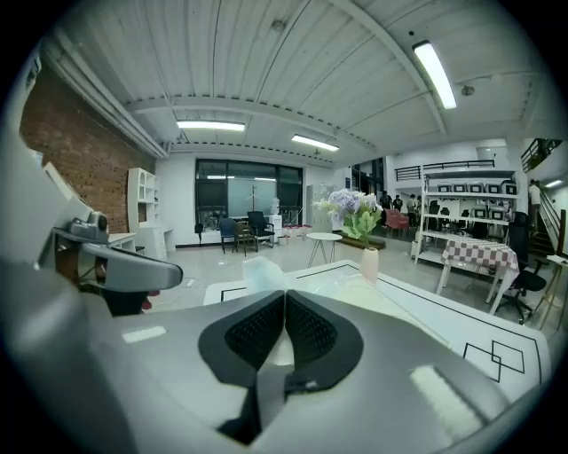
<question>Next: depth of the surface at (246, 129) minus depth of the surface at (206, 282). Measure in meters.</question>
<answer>roughly 0.84 m</answer>
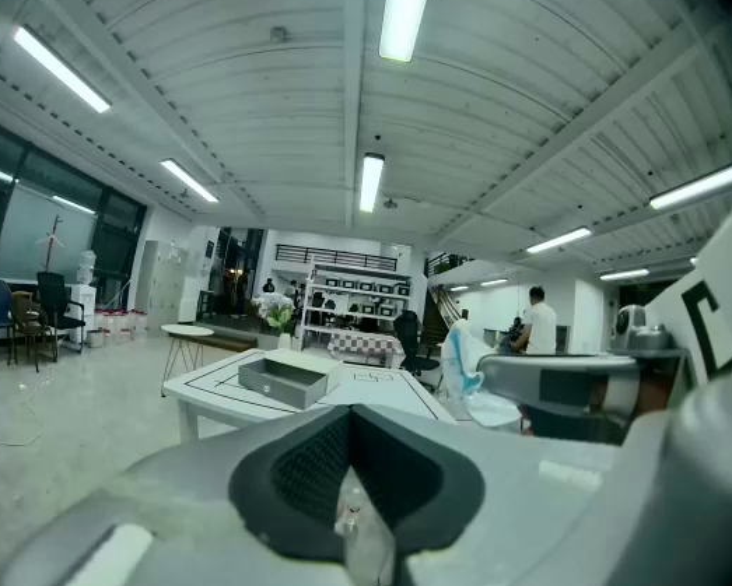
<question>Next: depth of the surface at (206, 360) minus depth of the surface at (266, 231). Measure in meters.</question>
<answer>roughly -1.77 m</answer>
